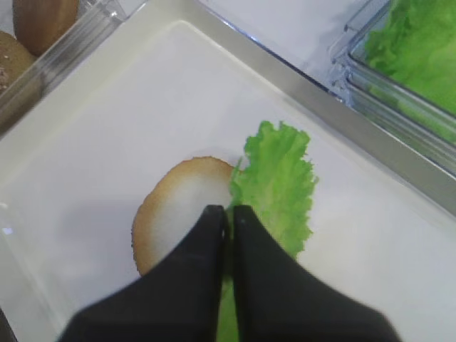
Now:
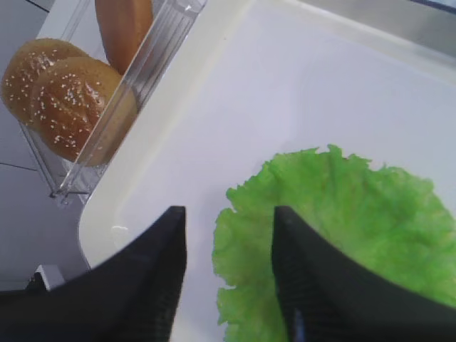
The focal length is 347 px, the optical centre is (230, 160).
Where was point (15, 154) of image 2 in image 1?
out of view
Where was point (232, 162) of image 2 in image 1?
[132, 157]
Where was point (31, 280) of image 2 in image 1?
out of view
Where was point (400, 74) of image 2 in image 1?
[271, 115]
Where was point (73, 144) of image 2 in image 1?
out of view
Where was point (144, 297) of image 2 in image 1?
on the gripper
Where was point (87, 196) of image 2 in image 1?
out of view
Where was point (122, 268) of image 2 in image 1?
on the gripper
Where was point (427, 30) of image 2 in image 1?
[292, 89]
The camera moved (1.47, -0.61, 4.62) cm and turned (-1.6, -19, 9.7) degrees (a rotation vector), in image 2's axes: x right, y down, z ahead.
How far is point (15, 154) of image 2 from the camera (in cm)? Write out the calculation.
Match in image 1: out of view, so can't triangulate
Depth by eye ≈ 97.4 cm
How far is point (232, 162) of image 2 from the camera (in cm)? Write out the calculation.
Match in image 1: (132, 157)
Lens distortion: small
With the camera's turn undone = (132, 157) rotated by (1.6, 19, -9.7) degrees = (249, 154)
Shift in x = 249 − 232 = 17 px
Pixels from centre = 249 − 230 = 19 px
Depth = (focal length × move right − pixels from centre × move ahead) / shift = (347 × 1.47 − 19 × 4.62) / 17 = (510.09 − 87.78) / 17 = 422.31 / 17 = 24.8 cm
